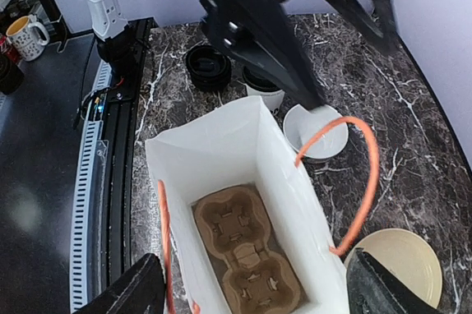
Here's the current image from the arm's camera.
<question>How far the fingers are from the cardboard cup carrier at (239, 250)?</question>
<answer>Distance from the claw tips to the cardboard cup carrier at (239, 250) is estimated at 33.9cm.</answer>
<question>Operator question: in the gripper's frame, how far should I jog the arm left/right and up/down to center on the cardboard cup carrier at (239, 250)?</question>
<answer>In the gripper frame, pointing the fingers straight at the cardboard cup carrier at (239, 250) calls for a shift of 2.5cm to the left and 25.6cm down.</answer>
